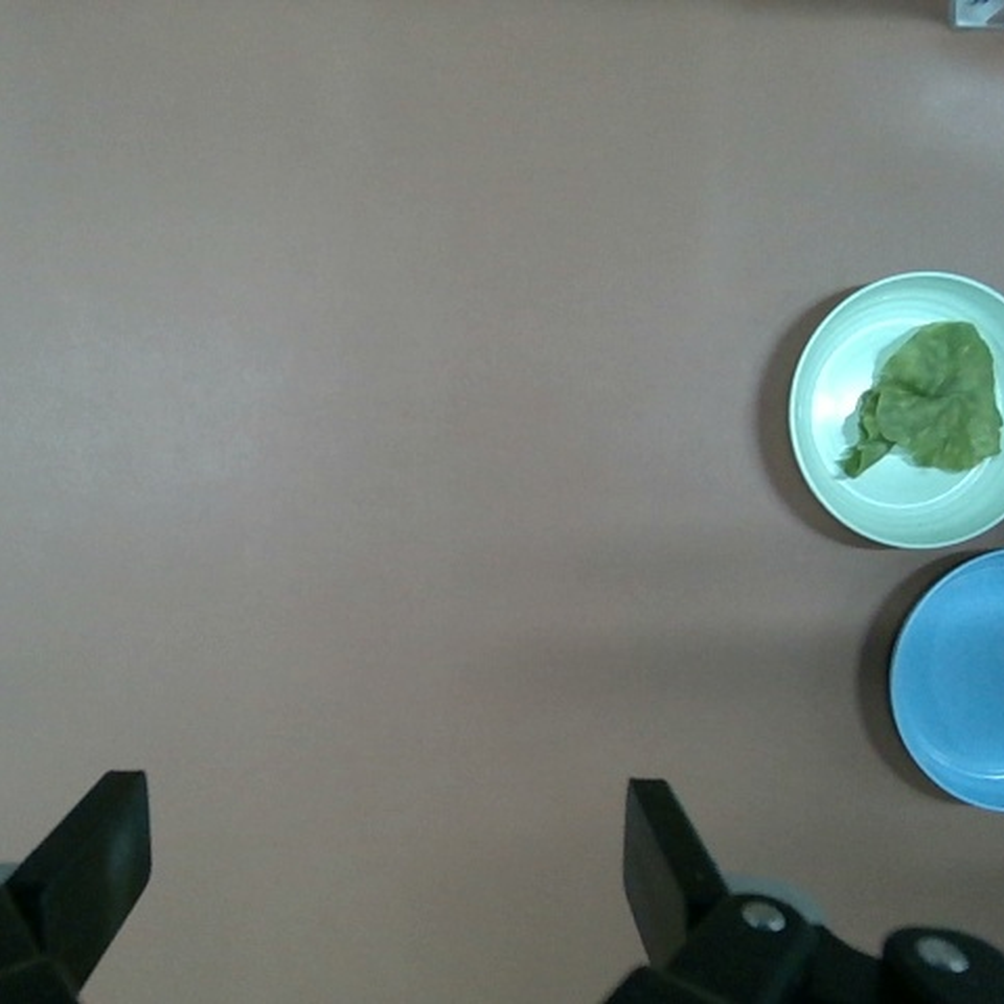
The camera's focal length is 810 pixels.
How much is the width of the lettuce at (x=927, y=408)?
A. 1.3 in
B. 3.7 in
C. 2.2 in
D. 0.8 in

B. 3.7 in

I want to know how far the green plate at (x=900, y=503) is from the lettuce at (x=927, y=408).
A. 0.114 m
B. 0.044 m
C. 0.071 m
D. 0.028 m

C. 0.071 m

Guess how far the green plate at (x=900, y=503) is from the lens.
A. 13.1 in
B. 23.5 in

B. 23.5 in

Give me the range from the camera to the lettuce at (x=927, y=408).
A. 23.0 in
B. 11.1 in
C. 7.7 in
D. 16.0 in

A. 23.0 in

